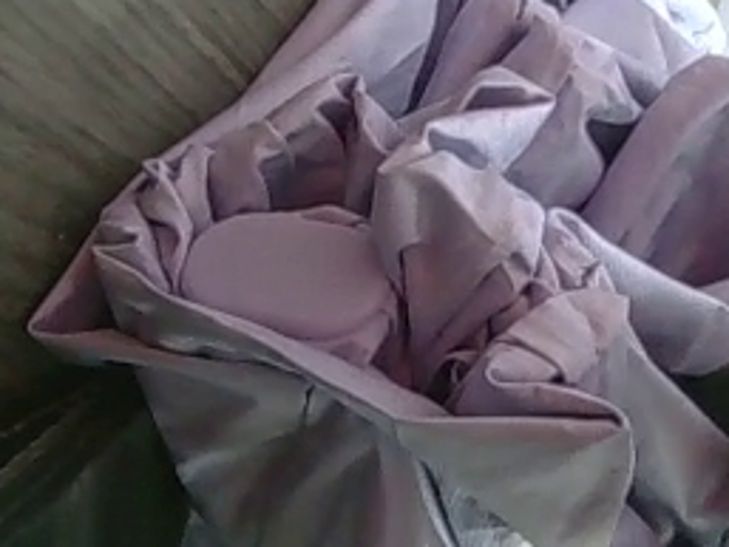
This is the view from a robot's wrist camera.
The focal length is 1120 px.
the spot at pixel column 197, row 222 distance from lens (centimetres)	13.3
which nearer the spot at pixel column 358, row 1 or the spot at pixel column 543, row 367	spot at pixel column 543, row 367
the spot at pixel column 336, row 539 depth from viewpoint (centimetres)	13.3
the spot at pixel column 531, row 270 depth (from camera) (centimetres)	12.3
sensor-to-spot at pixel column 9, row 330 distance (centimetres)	12.6
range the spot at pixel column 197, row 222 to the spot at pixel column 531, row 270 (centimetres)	4.0
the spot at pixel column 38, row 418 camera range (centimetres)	12.1
